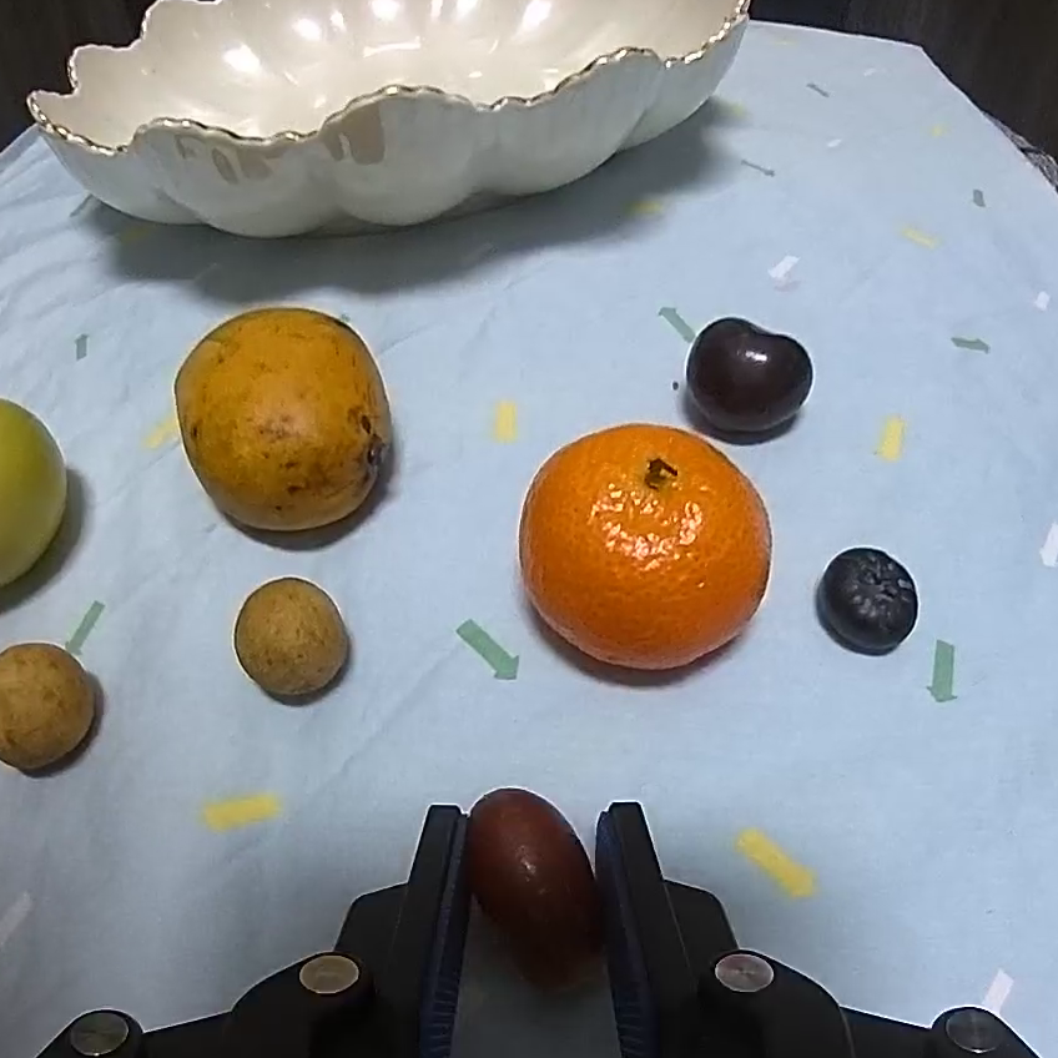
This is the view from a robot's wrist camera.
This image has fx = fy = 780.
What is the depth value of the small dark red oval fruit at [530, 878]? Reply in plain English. About 0.112 metres from the camera.
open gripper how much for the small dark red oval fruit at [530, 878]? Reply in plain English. The small dark red oval fruit at [530, 878]: about 0.018 metres.
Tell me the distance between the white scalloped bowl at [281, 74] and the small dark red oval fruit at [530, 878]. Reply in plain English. About 0.379 metres apart.
